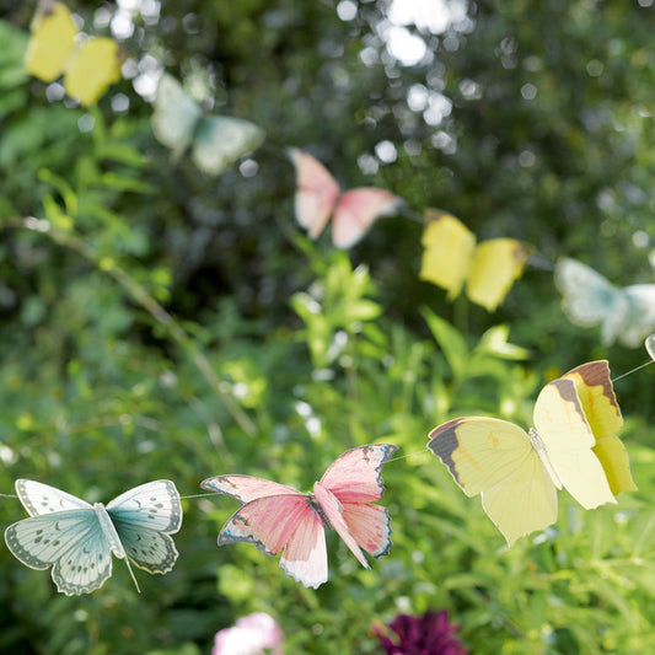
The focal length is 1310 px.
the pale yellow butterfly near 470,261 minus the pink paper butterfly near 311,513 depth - 0.519 metres
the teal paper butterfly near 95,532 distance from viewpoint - 0.762 metres
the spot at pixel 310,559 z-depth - 0.760 metres
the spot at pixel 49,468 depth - 1.465 metres
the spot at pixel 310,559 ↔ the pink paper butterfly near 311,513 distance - 0.027 metres
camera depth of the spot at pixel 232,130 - 1.293 metres
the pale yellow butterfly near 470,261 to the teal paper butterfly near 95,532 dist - 0.615 metres
